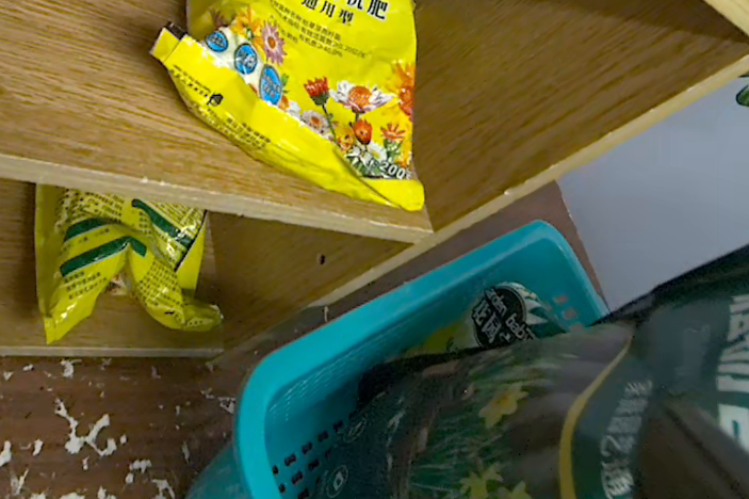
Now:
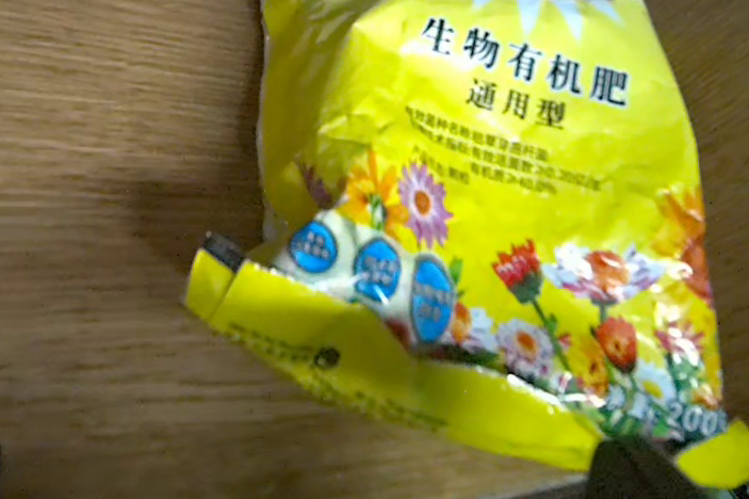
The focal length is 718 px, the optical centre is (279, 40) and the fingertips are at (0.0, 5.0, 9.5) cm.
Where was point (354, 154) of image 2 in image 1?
[240, 6]
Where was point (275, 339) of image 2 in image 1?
[194, 78]
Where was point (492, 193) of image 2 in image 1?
[309, 50]
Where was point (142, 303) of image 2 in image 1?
[120, 68]
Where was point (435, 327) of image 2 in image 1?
[270, 98]
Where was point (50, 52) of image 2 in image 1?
out of view
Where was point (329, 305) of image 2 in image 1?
[221, 68]
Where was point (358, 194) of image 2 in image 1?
[240, 22]
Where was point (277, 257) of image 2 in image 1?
[199, 40]
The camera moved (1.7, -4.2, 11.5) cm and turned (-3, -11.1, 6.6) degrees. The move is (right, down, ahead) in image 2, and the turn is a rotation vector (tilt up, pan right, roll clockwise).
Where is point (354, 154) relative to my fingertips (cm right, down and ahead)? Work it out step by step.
In image 1: (240, 6)
Lens distortion: small
Corrected for the turn = (240, 6) rotated by (3, 11.1, -6.6) degrees = (374, -36)
Parallax in y = -36 - 154 = -190 px
Pixels from centre = -36 - 40 = -76 px
Depth = (focal length × move down - pixels from centre × move ahead) / parallax = (718 × (-4.2) - (-76) × 11.5) / (-190) = (-3015.6 - (-874)) / (-190) = -2141.6 / (-190) = 11.3 cm
Right of the camera = (x - centre x) × depth / focal length = (354 - 279) × 11.3 / 718 = 1.2 cm
Down from the camera = (y - centre y) × depth / focal length = (154 - 40) × 11.3 / 718 = 1.8 cm
Offset = (right, down, depth) - fingertips = (1.2, 1.8, 11.3) - (0.0, 5.0, 9.5) = (1.2, -3.2, 1.8) cm
Between the fingers? no
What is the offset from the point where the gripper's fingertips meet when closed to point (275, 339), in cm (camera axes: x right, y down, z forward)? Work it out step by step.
In image 1: (194, 78)
Lens distortion: small
Corrected for the turn = (194, 78) rotated by (3, 11.1, -6.6) degrees = (336, 42)
Parallax in y = 42 - 339 = -297 px
Pixels from centre = 42 - 40 = 2 px
Depth = (focal length × move down - pixels from centre × move ahead) / parallax = (718 × (-4.2) - 2 × 11.5) / (-297) = (-3015.6 - 23) / (-297) = -3038.6 / (-297) = 10.2 cm
Right of the camera ≈ -0.1 cm
Down from the camera ≈ 4.0 cm
Offset = (right, down, depth) - fingertips = (-0.1, 4.0, 10.2) - (0.0, 5.0, 9.5) = (-0.1, -1.0, 0.7) cm
Between the fingers? maybe
